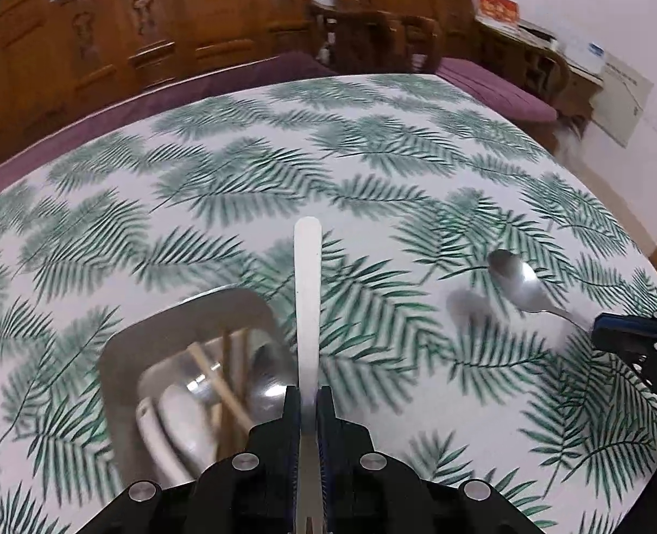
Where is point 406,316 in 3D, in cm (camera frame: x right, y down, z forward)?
(6.3, 3.9, 26.1)

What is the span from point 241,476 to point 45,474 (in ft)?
0.801

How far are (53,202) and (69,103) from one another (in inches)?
32.66

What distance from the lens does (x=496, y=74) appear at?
1201 millimetres

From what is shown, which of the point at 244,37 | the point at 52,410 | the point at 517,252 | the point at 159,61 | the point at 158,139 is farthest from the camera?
the point at 244,37

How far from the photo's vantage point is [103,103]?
871mm

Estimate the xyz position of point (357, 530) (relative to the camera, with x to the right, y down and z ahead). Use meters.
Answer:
(0.008, 0.060, 0.059)

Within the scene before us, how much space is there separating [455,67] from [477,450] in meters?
1.357

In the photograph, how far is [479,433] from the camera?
0.200 metres

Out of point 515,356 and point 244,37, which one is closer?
point 515,356

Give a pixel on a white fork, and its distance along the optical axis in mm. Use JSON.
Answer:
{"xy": [308, 292], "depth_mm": 144}

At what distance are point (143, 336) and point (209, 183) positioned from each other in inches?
8.79

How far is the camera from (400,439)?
0.199m

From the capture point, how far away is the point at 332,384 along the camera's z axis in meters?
0.223

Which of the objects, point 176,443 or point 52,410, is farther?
point 52,410

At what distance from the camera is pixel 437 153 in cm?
42.6

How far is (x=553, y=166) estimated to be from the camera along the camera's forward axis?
1.503 feet

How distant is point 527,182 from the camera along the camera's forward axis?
1.346 feet
